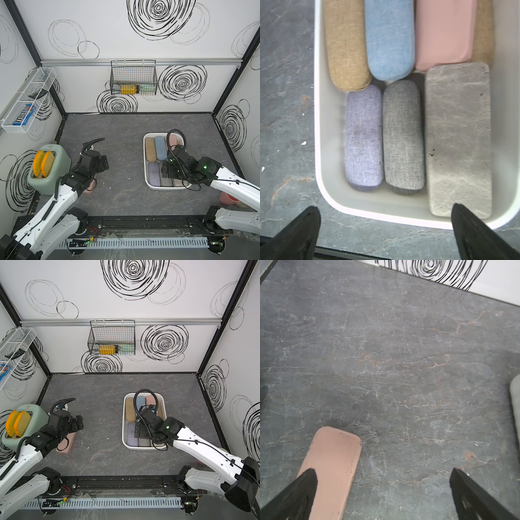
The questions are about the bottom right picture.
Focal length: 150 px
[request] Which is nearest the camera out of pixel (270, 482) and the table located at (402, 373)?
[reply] pixel (270, 482)
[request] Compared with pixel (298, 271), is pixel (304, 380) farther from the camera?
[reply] no
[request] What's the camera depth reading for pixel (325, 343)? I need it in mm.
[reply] 289
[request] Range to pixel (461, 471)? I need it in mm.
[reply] 90
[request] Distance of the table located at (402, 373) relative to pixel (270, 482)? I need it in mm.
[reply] 264
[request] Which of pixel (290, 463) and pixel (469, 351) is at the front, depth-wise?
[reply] pixel (290, 463)
